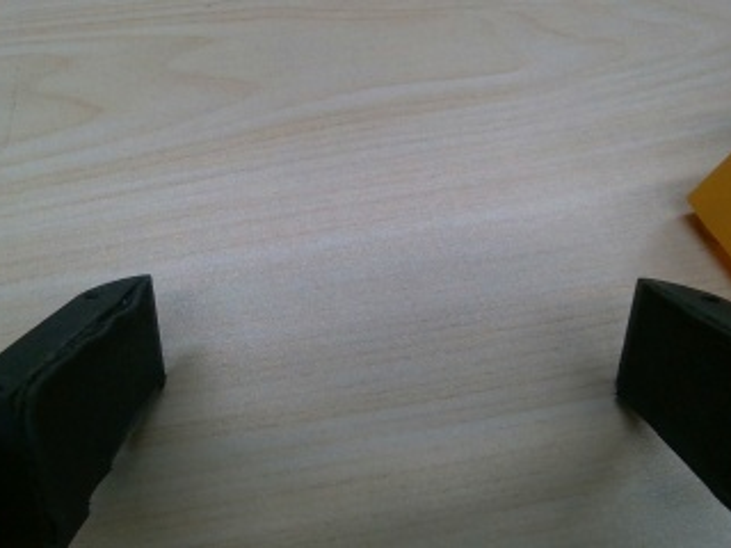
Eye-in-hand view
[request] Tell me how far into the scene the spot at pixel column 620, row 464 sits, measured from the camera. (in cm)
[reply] Roughly 9.3 centimeters from the viewpoint.
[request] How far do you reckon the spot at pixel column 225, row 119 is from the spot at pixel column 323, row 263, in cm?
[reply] approx 5.1 centimeters
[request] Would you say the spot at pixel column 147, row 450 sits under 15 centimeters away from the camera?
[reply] Yes.
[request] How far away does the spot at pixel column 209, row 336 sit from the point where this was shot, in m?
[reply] Around 0.102 meters.
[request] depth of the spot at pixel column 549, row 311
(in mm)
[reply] Close to 106 millimeters.
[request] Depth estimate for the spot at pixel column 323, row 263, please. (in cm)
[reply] 11.0 centimeters, roughly.
